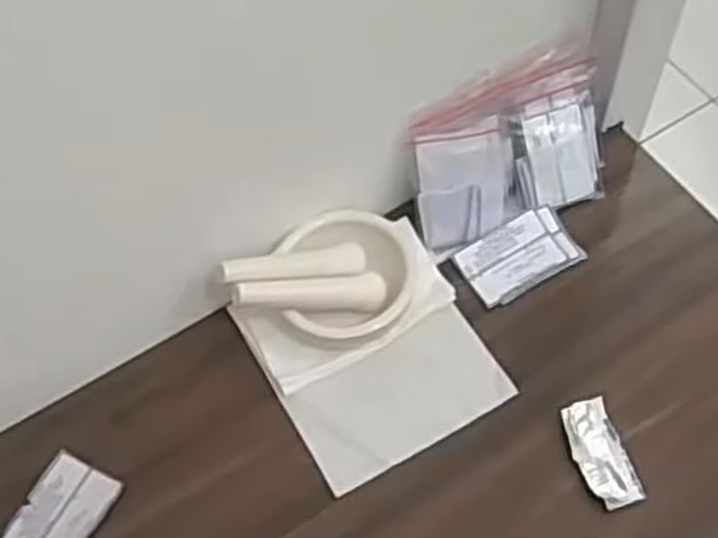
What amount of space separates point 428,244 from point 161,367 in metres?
0.210

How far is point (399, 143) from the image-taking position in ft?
2.136

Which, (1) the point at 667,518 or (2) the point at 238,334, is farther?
(2) the point at 238,334

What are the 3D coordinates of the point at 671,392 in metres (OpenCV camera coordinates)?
(0.212, 0.084, 0.621)

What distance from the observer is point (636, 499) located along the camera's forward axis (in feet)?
1.922

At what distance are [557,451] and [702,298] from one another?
0.163 meters

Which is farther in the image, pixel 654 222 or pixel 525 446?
pixel 654 222

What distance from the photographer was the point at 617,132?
74.5 cm

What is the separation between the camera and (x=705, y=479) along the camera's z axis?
0.594 m

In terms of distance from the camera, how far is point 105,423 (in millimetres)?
641

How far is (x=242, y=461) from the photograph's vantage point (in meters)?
0.619

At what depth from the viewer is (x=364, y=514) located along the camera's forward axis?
1.956 feet

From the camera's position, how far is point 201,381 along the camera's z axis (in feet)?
2.131

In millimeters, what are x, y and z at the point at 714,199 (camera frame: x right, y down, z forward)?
(678, -132, 1749)

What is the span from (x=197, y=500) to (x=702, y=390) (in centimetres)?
34.5

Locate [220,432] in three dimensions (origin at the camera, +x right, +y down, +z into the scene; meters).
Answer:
(-0.093, 0.110, 0.629)

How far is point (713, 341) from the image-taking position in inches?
25.21

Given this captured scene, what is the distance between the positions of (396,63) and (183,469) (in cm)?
30.5

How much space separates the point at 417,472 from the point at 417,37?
0.941 ft
